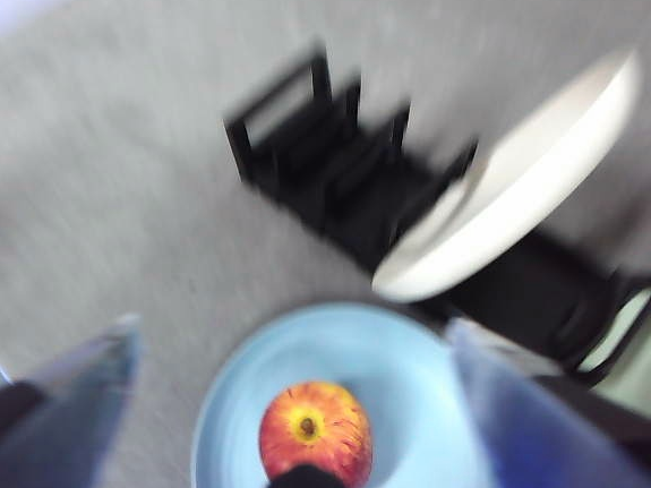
what depth is the apple at
Reply in plain English.
Answer:
The range from the camera to the apple is 29.9 cm.
Which horizontal and vertical shift centers the end effector on the blue plate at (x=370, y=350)? Reply in plain English.
Answer:
Relative to where the gripper currently aims, the blue plate lies 5.6 cm to the right and 14.8 cm down.
Along the gripper's pointing direction, would the blue plate lie beyond a 10 cm advance? Write 1 for yes and 0 for no.
Answer:
1
How far to the left or right of where the gripper is pointing is the apple? Reply in plain English.
Answer:
Lining my fingers up with the apple takes a sideways move of 1.1 cm to the right.
